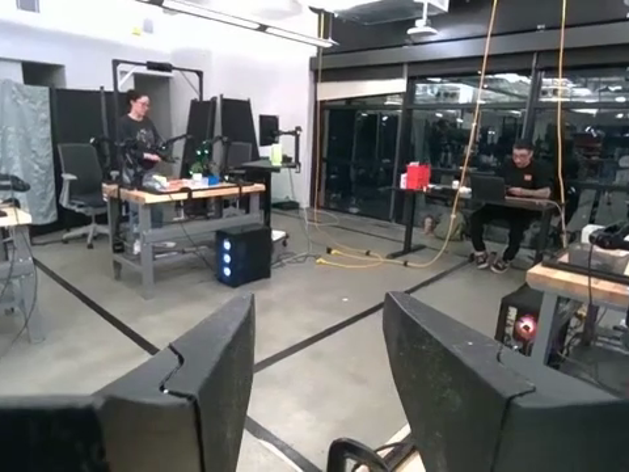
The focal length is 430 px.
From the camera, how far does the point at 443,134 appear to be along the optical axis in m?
5.057

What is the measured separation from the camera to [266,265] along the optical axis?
401.5cm

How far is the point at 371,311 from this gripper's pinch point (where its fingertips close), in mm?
3374

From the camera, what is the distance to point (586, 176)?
14.451 ft

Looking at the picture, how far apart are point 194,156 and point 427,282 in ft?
8.266

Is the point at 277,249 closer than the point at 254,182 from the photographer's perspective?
No

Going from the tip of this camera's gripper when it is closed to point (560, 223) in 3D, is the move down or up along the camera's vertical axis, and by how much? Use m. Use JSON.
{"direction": "up", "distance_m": 0.128}

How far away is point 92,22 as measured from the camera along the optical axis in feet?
15.645

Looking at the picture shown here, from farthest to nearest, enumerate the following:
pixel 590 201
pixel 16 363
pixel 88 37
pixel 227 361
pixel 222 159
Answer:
pixel 88 37 → pixel 590 201 → pixel 222 159 → pixel 16 363 → pixel 227 361

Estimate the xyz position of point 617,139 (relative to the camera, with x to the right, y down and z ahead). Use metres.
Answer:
(2.897, -0.921, 4.229)

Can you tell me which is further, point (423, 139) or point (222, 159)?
point (423, 139)

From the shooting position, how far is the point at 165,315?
3113 mm

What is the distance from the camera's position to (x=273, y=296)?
11.701 ft

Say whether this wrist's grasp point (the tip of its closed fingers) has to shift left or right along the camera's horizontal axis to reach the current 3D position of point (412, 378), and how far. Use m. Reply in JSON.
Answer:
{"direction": "right", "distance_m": 0.017}

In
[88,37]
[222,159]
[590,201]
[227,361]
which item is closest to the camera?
[227,361]

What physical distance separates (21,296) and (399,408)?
7.930 ft

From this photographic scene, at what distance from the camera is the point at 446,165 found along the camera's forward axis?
16.511 ft

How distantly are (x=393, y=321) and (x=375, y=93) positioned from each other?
5747 mm

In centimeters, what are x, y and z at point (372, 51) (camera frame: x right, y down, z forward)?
(72.5, -231.3, 539.7)

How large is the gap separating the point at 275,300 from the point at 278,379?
1.142 meters

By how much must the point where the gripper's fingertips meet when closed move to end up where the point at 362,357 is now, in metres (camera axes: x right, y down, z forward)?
(0.296, 0.749, 2.599)

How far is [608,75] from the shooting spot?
420.1cm

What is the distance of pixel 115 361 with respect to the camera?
246.4 cm

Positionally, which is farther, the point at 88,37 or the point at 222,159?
the point at 88,37

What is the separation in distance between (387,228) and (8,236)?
4356 mm

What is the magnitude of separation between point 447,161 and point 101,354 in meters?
4.142

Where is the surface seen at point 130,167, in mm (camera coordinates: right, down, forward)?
(-1535, -573, 3442)
